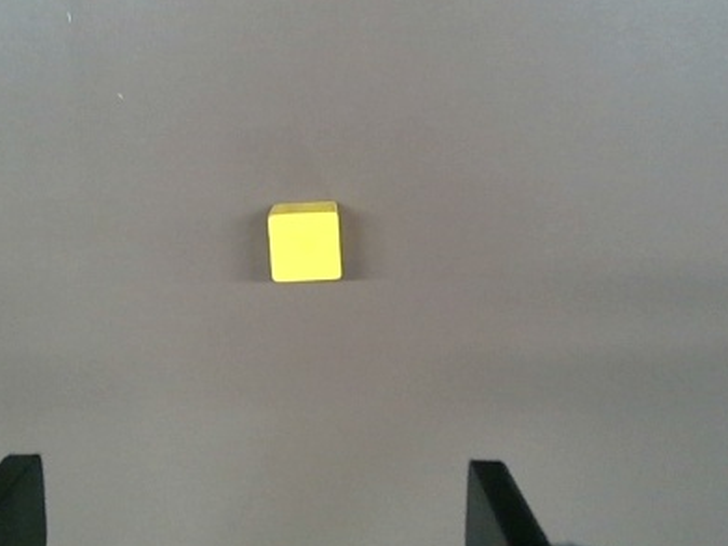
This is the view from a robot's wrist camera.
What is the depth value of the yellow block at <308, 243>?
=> About 0.508 meters
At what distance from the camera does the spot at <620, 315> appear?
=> About 0.584 meters
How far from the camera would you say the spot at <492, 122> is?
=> About 0.541 meters
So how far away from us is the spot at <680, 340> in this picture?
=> About 0.591 meters
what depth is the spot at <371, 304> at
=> About 0.574 meters
